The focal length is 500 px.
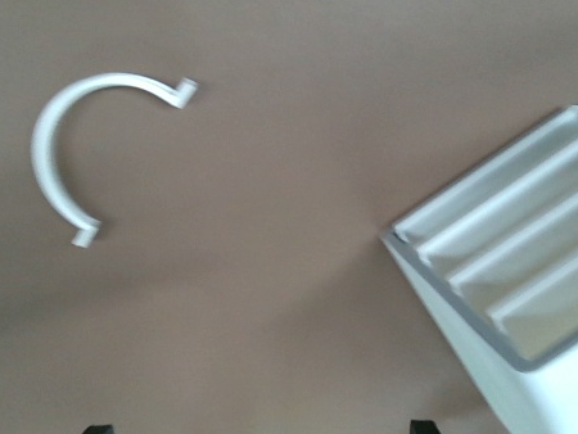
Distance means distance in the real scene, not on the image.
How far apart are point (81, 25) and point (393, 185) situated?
0.35m

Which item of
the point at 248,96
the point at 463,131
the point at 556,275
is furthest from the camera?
the point at 463,131

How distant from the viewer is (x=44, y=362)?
55.6 centimetres

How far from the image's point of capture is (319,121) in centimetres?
53.0

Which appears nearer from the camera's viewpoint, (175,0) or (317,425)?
(175,0)

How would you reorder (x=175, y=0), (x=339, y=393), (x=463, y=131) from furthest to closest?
1. (x=339, y=393)
2. (x=463, y=131)
3. (x=175, y=0)

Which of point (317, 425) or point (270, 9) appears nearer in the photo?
point (270, 9)

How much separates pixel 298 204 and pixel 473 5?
0.28 meters

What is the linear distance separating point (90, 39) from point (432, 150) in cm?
36.9

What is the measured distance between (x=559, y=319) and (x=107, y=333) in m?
0.46

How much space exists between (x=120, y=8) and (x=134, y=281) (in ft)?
0.90

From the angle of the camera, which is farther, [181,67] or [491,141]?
[491,141]

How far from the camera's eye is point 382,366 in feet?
2.14

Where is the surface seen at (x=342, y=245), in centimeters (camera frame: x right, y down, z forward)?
(6.2, 3.4, 58.2)

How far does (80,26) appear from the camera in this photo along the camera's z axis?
0.46m

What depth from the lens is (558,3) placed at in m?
0.54

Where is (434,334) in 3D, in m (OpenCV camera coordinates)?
(0.194, 0.157, 0.651)

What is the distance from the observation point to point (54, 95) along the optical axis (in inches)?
18.62

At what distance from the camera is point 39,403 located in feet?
1.87

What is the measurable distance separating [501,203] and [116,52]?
40.4cm

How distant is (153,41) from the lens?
47.6 cm

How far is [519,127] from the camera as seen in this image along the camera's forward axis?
0.58m

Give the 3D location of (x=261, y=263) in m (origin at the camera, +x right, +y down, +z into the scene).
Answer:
(-0.031, 0.054, 0.569)
